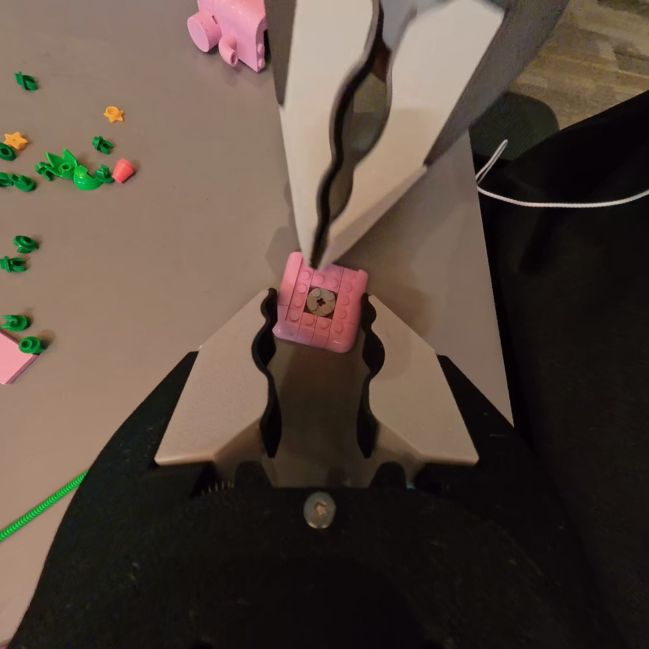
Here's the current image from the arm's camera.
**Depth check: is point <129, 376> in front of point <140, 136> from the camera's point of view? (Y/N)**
Y

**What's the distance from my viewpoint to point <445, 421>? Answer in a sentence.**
The camera's distance to point <445, 421> comes out to 71 mm.

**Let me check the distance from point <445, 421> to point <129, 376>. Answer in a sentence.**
A string stretched from point <445, 421> to point <129, 376> would measure 139 mm.

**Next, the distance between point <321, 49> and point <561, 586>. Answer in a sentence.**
Measured point to point, point <321, 49> and point <561, 586> are 145 mm apart.

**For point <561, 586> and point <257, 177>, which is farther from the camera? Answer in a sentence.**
Of the two, point <561, 586> and point <257, 177>, the farther is point <257, 177>.

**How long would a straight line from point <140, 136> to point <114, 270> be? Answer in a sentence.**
The direct distance between point <140, 136> and point <114, 270> works out to 85 mm.

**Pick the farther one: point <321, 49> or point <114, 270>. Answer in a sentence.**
Between point <114, 270> and point <321, 49>, the one that lies farther from the camera is point <114, 270>.

